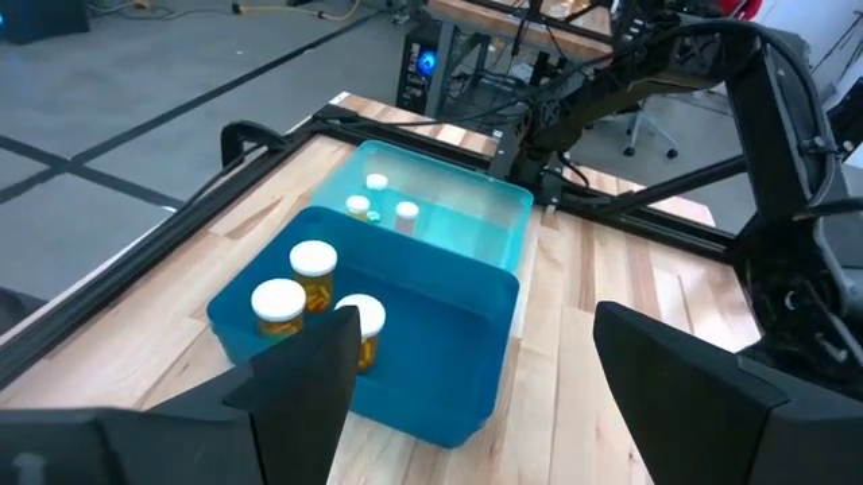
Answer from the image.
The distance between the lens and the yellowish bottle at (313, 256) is 43.8 cm.
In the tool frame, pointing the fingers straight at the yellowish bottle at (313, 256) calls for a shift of 13.4 cm to the left and 10.3 cm down.
